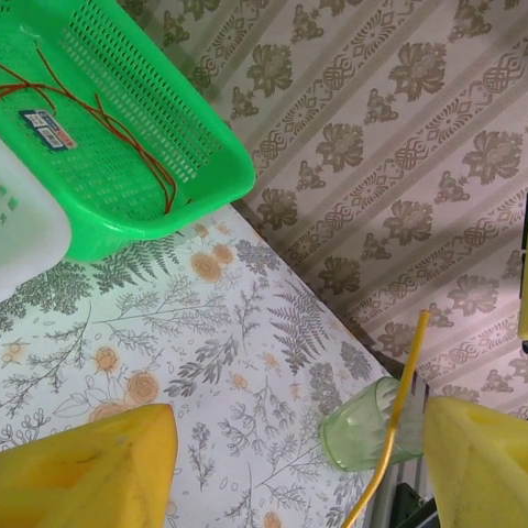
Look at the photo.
- To land on the white basket at (3,231), should the green cup at (352,433) move up or down on screen?
- up
- which way do i move the gripper sideways to line up with the white basket at (3,231)?
- left
- quick one: does the white basket at (3,231) move right or left to get to the green cup at (352,433)?
- right
- Would a robot that picked up the green cup at (352,433) and carried it to the white basket at (3,231) need to move it farther from the camera or closer to the camera?
- closer
